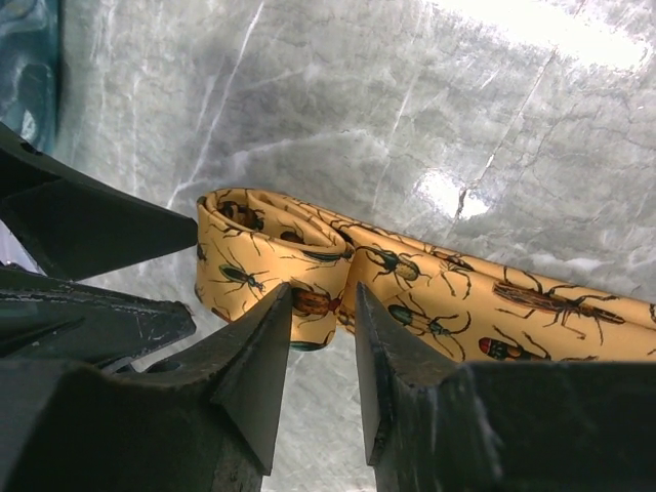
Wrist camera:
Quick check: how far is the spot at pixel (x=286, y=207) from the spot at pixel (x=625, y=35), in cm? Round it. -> Roughly 13cm.
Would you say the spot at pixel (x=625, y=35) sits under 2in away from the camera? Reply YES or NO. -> NO
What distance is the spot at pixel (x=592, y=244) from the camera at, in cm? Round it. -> Roughly 12cm from the viewpoint.
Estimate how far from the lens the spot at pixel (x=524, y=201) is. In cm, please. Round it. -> It's 13cm away.
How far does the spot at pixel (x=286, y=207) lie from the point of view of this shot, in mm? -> It's 179mm away.
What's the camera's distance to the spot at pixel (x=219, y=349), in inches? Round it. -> Depth: 3in.
